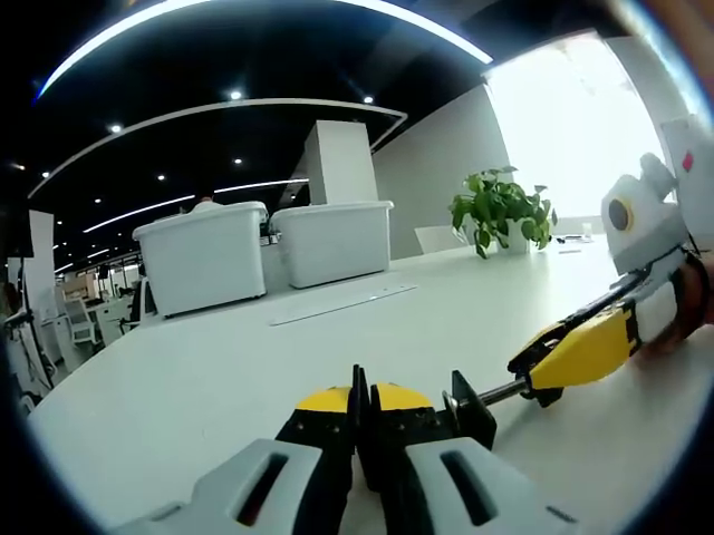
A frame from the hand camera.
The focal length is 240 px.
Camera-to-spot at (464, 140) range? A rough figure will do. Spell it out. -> two hundred thirty-eight centimetres
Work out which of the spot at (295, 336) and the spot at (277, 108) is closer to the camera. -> the spot at (295, 336)
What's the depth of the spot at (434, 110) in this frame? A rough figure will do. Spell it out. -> two hundred sixty-five centimetres
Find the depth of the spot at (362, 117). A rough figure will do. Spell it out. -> three hundred ten centimetres
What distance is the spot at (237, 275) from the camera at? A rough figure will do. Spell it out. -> sixty-one centimetres
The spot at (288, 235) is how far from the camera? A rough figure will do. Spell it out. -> sixty-seven centimetres
